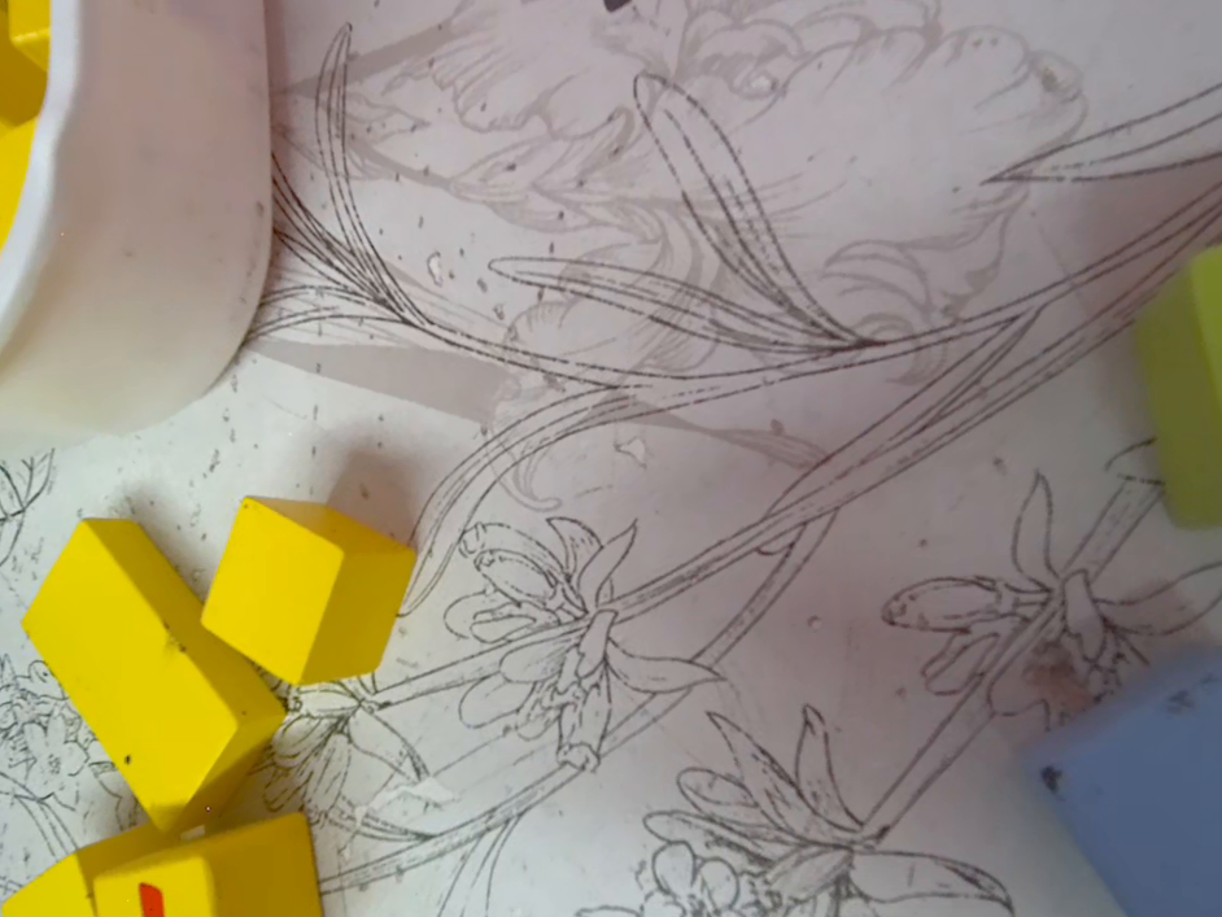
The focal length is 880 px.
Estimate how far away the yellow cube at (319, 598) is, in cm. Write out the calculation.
True size ~ 3.4 cm
Opposite edges: (221, 563), (394, 626)
Apparent size = sqrt((394 - 221)**2 + (626 - 563)**2) = 184 px
Distance = focal length * true size / apparent size = 880 * 3.4 / 184 = 16.3 cm
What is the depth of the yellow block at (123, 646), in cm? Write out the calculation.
True size ~ 6.2 cm
Opposite edges: (56, 562), (235, 786)
Apparent size = sqrt((235 - 56)**2 + (786 - 562)**2) = 287 px
Distance = focal length * true size / apparent size = 880 * 6.2 / 287 = 19.0 cm
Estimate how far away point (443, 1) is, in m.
0.182
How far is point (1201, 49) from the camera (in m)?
0.127
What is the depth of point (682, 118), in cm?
15.9
